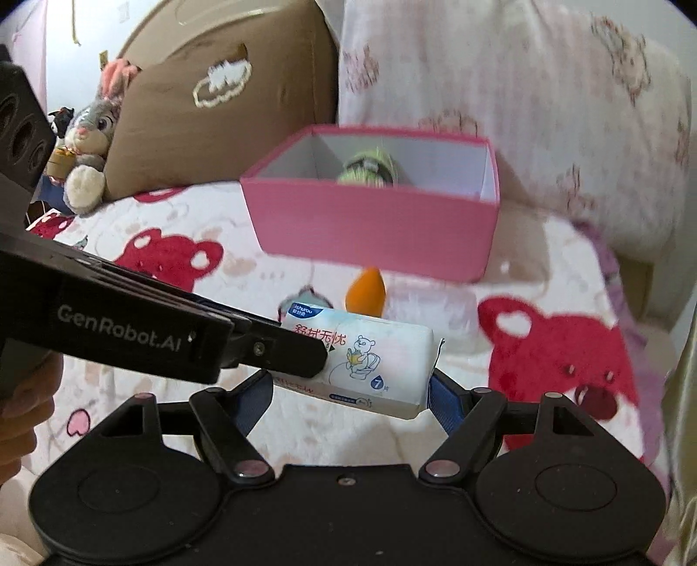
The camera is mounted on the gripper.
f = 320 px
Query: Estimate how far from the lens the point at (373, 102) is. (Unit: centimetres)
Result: 38.5
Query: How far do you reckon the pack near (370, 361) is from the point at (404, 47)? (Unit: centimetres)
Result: 41.1
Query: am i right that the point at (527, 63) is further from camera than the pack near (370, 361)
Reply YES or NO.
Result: YES
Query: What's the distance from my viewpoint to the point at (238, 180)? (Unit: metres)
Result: 0.513
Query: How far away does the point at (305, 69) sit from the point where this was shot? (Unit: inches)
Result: 15.2
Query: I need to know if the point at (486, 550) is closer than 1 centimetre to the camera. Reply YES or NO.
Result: NO
